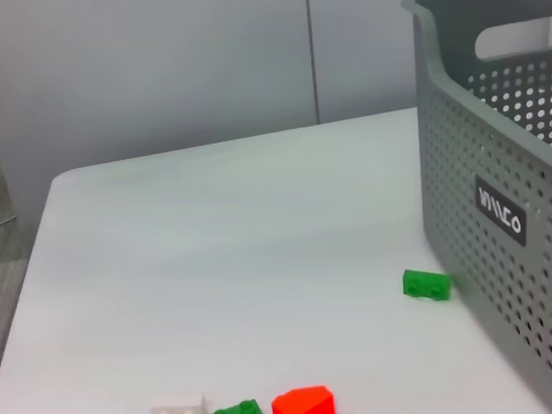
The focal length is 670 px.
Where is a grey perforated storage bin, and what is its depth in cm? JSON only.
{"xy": [500, 119], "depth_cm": 34.6}
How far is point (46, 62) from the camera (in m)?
0.766
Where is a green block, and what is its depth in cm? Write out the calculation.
Location: (420, 284)
Opposite edges: (403, 282), (449, 288)
Apparent size = sqrt((449 - 403)^2 + (288 - 282)^2) = 46 px
Real size ≈ 3.0 cm
Distance from the camera = focal length * real size / apparent size = 670 * 3.0 / 46 = 43.7 cm
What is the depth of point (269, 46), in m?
0.762
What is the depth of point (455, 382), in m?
0.397
